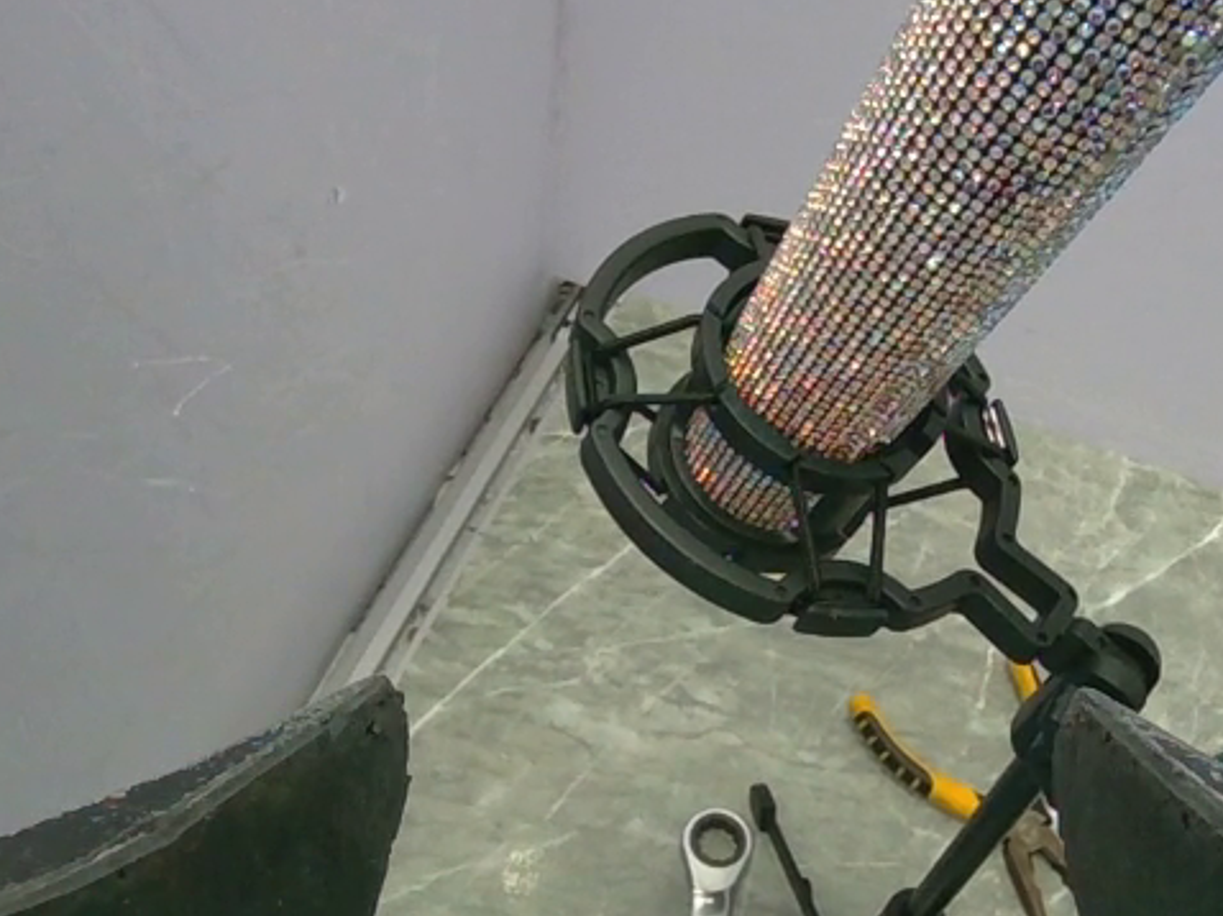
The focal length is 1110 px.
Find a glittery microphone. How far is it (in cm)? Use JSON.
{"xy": [1060, 55], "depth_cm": 13.4}
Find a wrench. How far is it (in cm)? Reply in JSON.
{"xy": [712, 837], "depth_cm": 51.0}
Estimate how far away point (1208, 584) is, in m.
0.659
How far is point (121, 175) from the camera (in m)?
0.305
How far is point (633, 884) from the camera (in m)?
0.491
